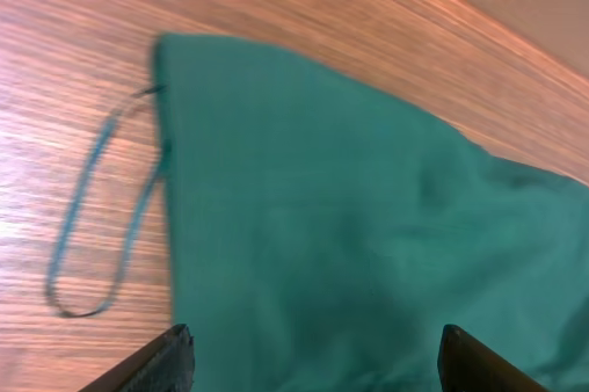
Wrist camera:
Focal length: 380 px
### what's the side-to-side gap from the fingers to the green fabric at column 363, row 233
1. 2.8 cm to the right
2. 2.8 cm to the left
1

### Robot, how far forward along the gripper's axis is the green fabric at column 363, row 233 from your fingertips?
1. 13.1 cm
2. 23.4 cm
1

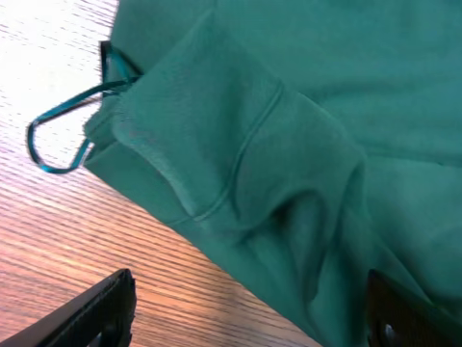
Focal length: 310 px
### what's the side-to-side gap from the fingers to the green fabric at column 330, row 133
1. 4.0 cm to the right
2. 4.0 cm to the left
1

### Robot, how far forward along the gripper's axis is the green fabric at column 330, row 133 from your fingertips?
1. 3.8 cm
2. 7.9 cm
2

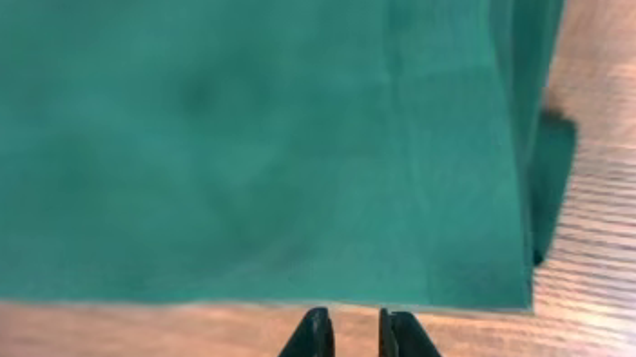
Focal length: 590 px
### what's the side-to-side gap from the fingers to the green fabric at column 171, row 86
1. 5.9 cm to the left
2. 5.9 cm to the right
1

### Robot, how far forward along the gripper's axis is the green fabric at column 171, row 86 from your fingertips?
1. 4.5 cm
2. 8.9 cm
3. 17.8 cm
2

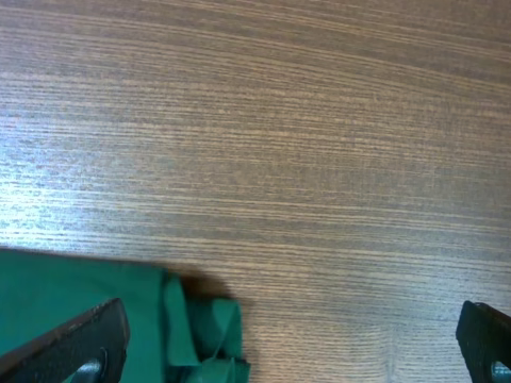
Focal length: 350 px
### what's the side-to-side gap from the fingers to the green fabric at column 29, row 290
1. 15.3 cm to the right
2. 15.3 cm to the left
2

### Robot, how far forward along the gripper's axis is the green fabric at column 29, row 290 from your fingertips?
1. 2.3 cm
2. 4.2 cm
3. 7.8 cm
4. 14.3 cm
3

